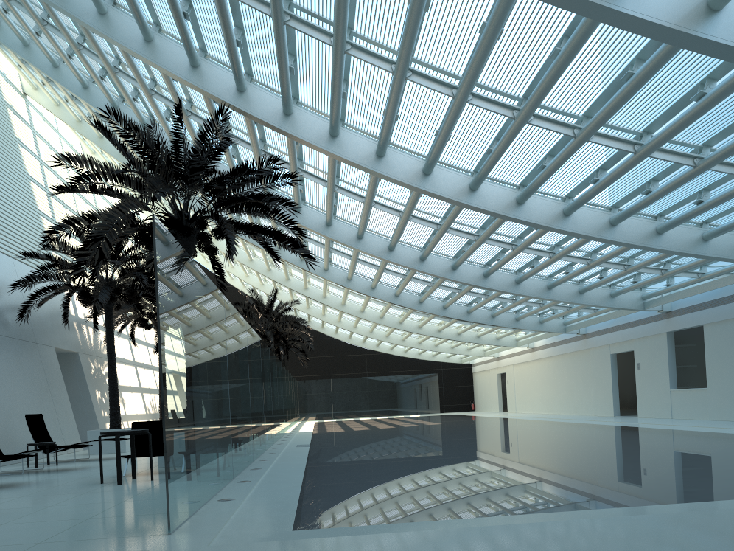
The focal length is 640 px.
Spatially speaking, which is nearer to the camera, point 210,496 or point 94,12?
point 210,496

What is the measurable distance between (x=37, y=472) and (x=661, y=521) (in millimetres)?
11453

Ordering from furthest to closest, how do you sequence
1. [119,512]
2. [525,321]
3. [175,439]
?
1. [525,321]
2. [119,512]
3. [175,439]

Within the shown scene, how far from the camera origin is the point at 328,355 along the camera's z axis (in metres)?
42.8

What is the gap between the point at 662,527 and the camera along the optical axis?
4271 millimetres

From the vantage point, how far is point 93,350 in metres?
23.2

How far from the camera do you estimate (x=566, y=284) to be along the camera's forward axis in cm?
1908

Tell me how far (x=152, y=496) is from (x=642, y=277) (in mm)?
15051

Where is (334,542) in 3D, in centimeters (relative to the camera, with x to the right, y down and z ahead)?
(-24, 190, 437)

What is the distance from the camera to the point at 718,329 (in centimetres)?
1691

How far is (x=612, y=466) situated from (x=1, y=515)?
7.45 m

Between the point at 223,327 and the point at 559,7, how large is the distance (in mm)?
5574

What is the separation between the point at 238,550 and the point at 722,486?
489 centimetres

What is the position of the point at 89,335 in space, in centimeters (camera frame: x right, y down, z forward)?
(-1004, 218, 2329)

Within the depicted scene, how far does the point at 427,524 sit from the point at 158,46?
11.0 meters

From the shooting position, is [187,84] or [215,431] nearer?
[215,431]

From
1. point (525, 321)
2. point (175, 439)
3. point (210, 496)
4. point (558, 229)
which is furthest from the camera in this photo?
point (525, 321)

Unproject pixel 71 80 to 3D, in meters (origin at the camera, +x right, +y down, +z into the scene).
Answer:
(-8.18, -5.27, 19.12)

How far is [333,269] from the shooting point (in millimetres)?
24842

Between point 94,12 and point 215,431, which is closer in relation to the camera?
point 215,431

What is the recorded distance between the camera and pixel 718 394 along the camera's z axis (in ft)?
54.9

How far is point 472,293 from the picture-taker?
22.1 metres

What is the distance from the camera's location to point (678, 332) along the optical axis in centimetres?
2102
